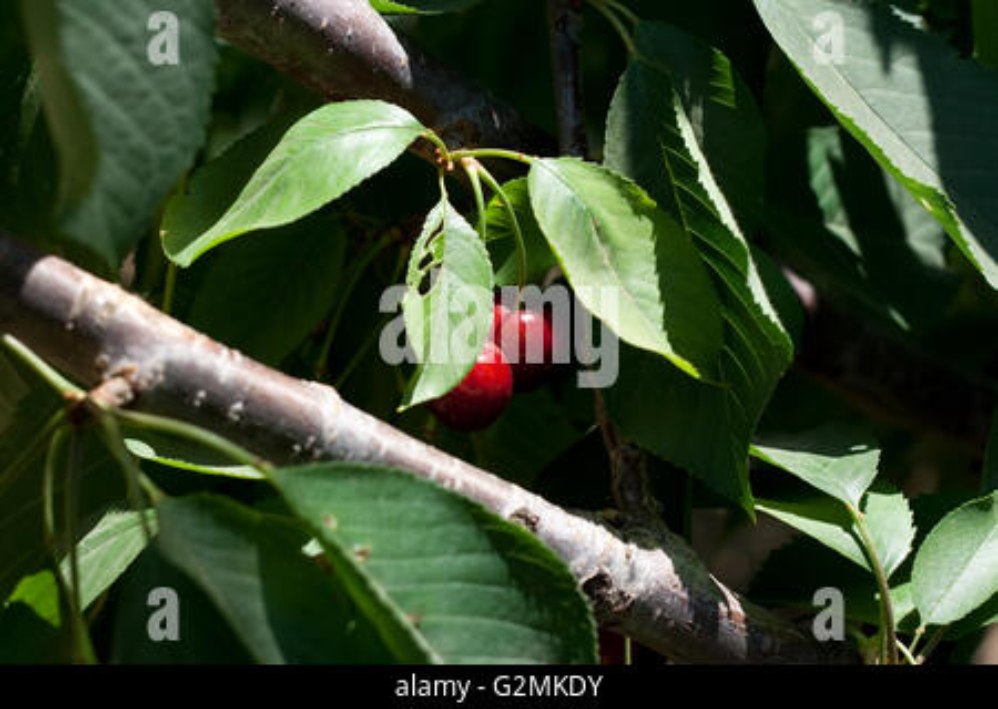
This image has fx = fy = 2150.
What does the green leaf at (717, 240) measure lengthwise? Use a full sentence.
The physical length of the green leaf at (717, 240) comes to roughly 11.1 cm.

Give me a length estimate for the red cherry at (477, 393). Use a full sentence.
Tip to tip, the red cherry at (477, 393) measures about 2.0 cm.

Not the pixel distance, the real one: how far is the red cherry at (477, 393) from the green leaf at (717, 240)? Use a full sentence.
The distance from the red cherry at (477, 393) to the green leaf at (717, 240) is 6.6 cm.

